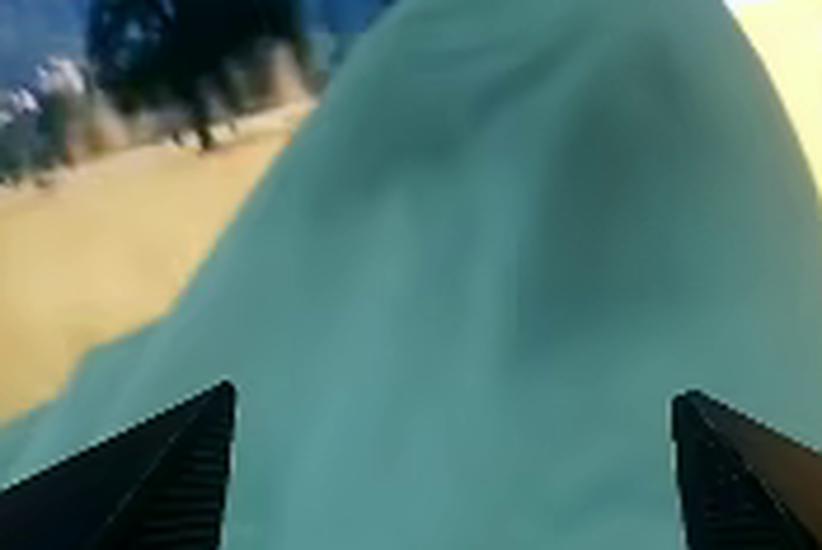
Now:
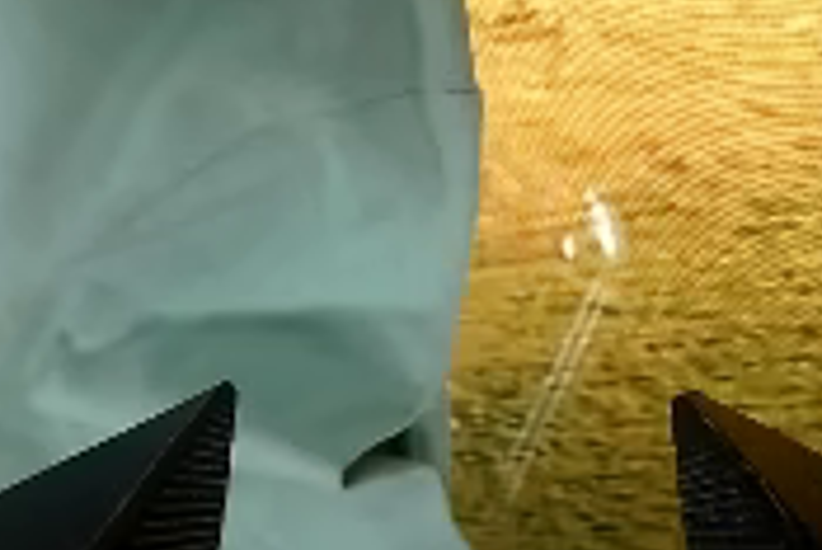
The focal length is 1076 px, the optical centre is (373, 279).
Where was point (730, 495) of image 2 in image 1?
on the gripper
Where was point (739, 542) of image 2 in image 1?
on the gripper
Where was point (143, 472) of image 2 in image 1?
on the gripper
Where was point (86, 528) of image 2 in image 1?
on the gripper
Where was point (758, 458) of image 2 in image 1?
on the gripper
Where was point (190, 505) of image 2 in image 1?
on the gripper
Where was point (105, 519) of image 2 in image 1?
on the gripper
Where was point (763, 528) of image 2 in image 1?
on the gripper
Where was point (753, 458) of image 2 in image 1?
on the gripper
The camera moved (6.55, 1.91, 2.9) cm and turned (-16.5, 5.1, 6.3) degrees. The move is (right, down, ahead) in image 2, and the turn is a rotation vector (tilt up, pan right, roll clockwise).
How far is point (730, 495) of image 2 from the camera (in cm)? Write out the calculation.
Match in image 1: it moves with the camera, so can't triangulate
Depth by eye ~ 14.0 cm
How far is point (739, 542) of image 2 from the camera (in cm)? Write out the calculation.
Match in image 1: it moves with the camera, so can't triangulate
Depth by eye ~ 13.9 cm
